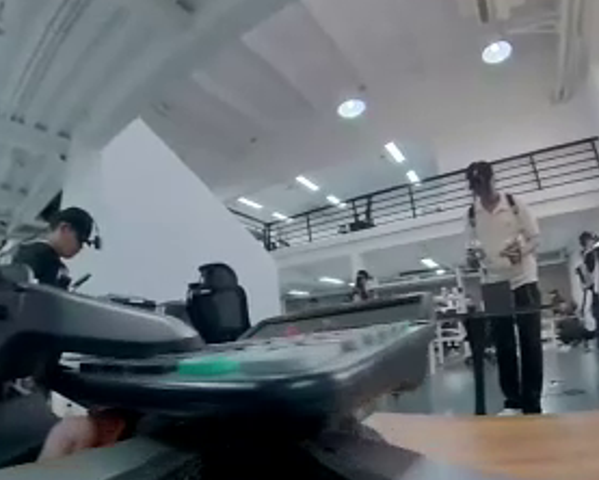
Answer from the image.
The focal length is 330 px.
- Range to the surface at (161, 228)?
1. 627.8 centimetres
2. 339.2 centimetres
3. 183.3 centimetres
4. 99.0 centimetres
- 2
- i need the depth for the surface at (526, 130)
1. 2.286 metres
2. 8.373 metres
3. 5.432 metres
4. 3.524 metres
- 3
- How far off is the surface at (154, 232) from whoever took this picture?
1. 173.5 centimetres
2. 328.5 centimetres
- 2
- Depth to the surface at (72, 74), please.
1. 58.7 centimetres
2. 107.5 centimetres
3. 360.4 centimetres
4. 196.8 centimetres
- 4
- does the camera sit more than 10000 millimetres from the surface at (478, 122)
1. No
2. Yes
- 1
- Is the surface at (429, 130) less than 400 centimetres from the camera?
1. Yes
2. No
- 2
